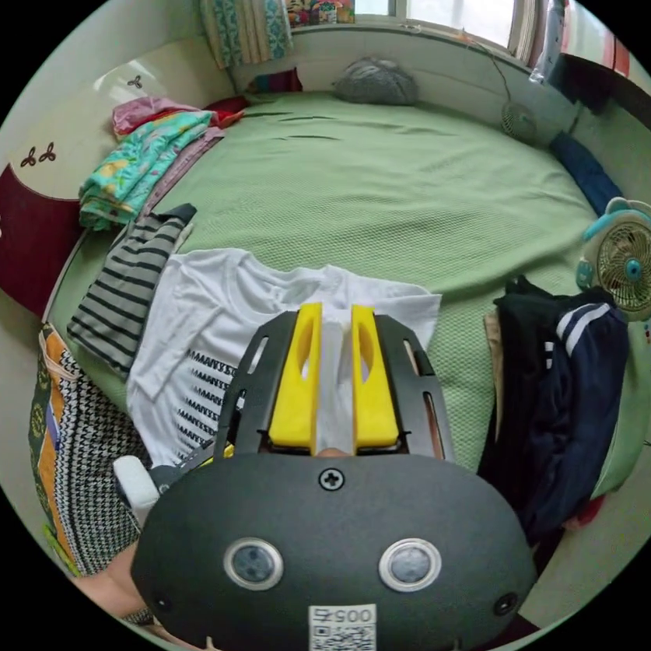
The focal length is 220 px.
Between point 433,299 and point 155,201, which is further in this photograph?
point 155,201

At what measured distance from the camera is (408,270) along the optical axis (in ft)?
1.167

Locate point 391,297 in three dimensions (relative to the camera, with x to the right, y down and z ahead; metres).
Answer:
(0.099, -0.042, 0.316)

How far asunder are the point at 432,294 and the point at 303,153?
1.822 feet

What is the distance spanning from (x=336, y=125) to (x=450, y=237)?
2.132ft

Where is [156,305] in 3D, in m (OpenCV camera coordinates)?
(-0.345, -0.036, 0.368)

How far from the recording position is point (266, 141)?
58.9 cm

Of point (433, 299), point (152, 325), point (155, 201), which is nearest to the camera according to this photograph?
point (433, 299)

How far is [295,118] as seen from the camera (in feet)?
2.170

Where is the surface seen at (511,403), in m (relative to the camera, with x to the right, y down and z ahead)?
(0.232, 0.102, 0.204)

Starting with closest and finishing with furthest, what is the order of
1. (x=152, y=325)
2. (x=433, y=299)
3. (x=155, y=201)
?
1. (x=433, y=299)
2. (x=152, y=325)
3. (x=155, y=201)

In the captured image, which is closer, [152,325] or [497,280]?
[497,280]

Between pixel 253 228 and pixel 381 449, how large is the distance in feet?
1.503

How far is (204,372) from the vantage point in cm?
33.1

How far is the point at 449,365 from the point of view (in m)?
0.292

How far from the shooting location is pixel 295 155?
20.56 inches

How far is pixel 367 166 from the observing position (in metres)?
0.473

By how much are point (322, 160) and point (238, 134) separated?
0.518 metres

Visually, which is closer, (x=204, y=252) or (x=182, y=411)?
(x=182, y=411)

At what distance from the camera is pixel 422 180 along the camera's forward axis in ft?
1.450

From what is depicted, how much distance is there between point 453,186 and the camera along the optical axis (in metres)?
0.432

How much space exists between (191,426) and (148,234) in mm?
448

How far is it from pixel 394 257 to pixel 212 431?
1.402ft
